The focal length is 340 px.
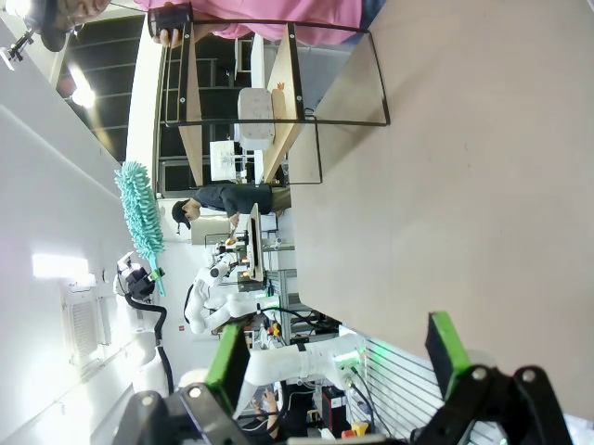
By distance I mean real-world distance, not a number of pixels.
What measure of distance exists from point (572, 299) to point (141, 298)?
1037mm

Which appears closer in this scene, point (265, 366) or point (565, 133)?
point (565, 133)

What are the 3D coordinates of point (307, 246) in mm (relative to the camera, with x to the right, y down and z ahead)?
(53, 44, 1103)

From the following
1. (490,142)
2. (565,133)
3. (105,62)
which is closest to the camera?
(565,133)

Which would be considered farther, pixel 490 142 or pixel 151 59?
pixel 151 59

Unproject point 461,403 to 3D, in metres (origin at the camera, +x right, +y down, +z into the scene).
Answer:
(0.047, 0.047, 0.077)

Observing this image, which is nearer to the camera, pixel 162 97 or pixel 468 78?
pixel 468 78

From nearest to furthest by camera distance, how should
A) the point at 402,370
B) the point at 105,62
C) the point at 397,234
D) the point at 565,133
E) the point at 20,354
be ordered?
the point at 565,133 < the point at 397,234 < the point at 402,370 < the point at 20,354 < the point at 105,62

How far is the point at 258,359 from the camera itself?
0.983 metres

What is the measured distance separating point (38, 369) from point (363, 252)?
2.536 m

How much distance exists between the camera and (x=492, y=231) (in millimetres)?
337

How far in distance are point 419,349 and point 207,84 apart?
225.60 inches

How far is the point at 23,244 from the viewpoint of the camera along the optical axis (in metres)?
1.920

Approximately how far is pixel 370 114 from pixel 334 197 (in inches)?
10.76

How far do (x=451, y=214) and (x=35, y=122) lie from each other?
2.757 metres

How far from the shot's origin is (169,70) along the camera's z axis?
5.296 meters

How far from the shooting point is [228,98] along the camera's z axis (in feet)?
17.303

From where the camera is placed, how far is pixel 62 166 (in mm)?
2555

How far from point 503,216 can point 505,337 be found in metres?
0.136

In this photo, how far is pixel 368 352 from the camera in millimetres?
944

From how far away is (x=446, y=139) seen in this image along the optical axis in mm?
403

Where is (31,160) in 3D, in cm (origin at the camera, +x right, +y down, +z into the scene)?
(-200.0, -55.3, 201.0)

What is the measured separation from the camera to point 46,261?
2.246 m
